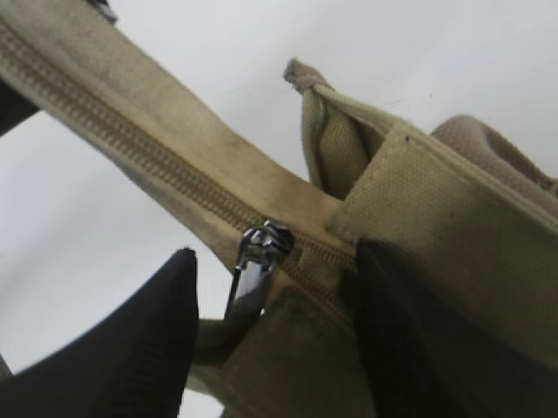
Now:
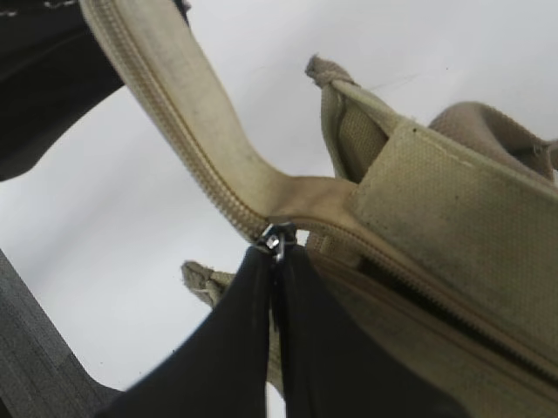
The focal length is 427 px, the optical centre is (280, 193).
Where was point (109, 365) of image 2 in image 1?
hidden
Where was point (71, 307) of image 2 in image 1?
[31, 332]
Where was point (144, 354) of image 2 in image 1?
hidden
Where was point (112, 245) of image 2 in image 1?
[78, 264]
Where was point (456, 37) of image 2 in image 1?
[446, 49]
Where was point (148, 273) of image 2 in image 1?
[116, 296]
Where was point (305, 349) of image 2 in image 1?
on the gripper
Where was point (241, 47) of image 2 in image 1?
[221, 56]
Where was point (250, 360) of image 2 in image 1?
on the gripper
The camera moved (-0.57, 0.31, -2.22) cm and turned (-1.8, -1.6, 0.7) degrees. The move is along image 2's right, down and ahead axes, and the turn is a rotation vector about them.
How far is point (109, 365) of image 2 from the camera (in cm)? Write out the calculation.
Same point in image 1: hidden, so can't triangulate
Depth ≈ 37.0 cm
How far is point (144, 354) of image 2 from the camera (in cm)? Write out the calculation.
Same point in image 1: hidden, so can't triangulate
Depth ≈ 35.9 cm
